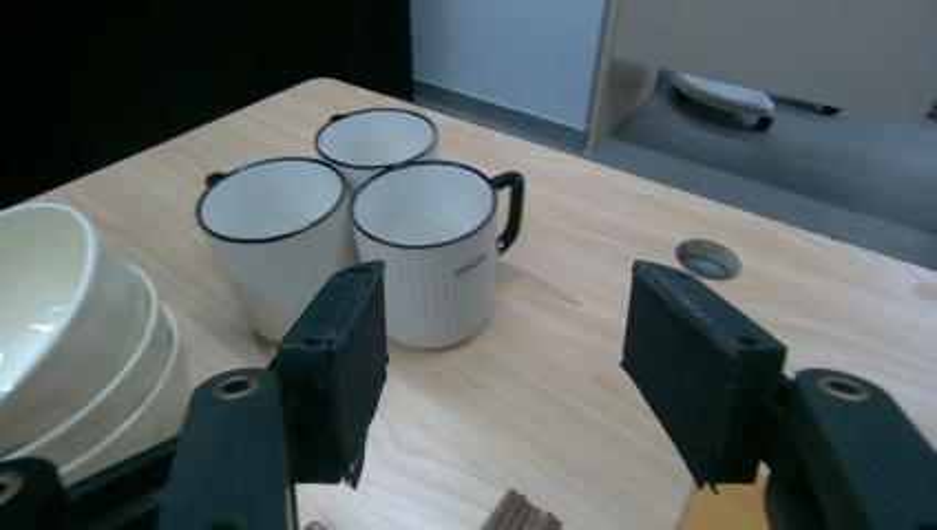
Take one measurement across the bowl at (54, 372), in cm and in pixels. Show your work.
Real size: about 8.9 cm
Edges: (75, 210), (75, 411)
Apparent size = 411 - 210 = 201 px
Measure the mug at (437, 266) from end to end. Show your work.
Real size: about 12.1 cm
Edges: (437, 162), (437, 347)
Apparent size = 347 - 162 = 185 px
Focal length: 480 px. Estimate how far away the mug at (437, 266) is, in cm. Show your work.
Depth = focal length * real size / apparent size = 480 * 12.1 / 185 = 31.4 cm
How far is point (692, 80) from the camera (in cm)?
181.0
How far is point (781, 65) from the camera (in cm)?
119.6
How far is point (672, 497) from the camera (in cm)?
24.8
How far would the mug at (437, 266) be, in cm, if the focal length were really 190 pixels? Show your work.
Depth = focal length * real size / apparent size = 190 * 12.1 / 185 = 12.4 cm
